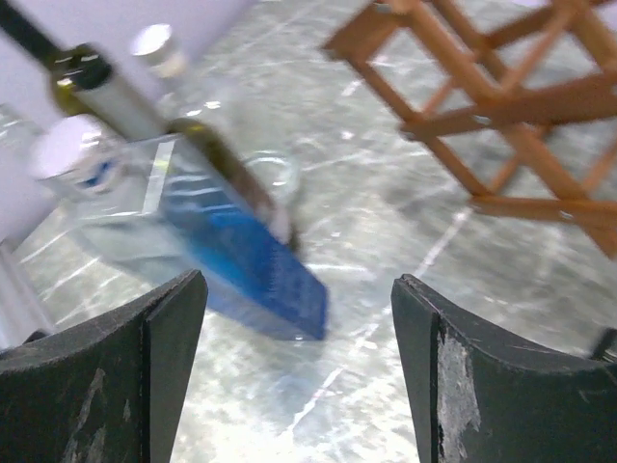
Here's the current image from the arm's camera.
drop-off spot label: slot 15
**Please report the distance between the lens and the wine bottle at (140, 111). Give it in inches. Use a full sentence.**
The distance between the lens and the wine bottle at (140, 111) is 11.0 inches.

**is the camera less than 20 inches away from the rack at (530, 110)**
Yes.

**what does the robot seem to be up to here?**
probably putting bottles in a rack

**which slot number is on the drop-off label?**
the label says slot 15.

**farther from camera: the point at (34, 435) or the point at (129, 27)? Use a full sentence.**
Between the point at (34, 435) and the point at (129, 27), the object deeper in the scene is the point at (129, 27).

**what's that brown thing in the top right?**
a wooden lattice rack

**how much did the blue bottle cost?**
can't tell from the photo

